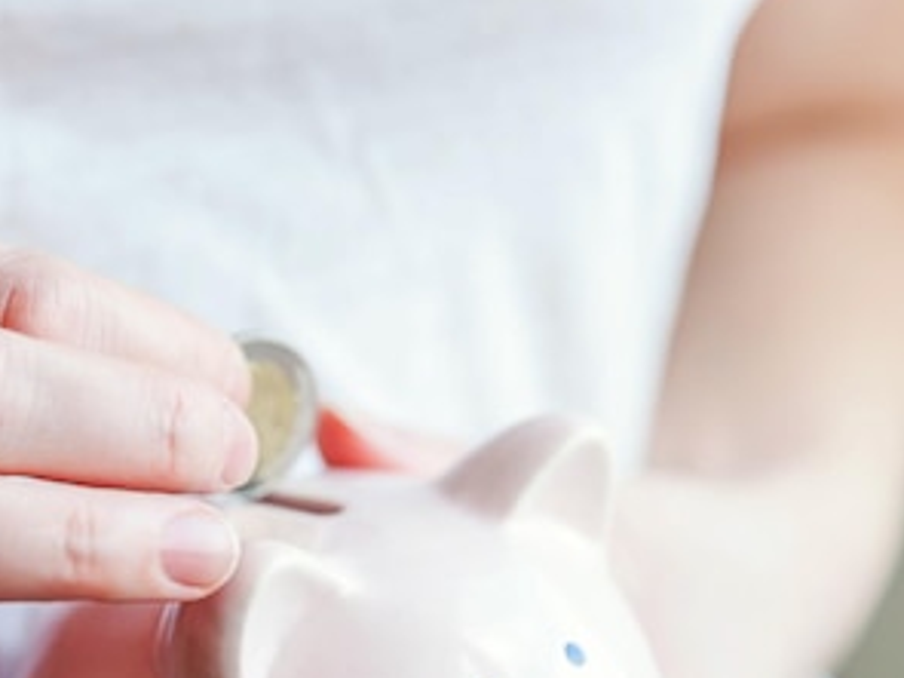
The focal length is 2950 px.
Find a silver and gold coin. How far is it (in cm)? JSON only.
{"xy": [277, 409], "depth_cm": 51.8}
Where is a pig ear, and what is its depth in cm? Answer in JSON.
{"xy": [237, 633], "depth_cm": 47.4}
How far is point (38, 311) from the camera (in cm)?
45.9
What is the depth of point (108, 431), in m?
0.45
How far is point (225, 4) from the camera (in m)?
0.55
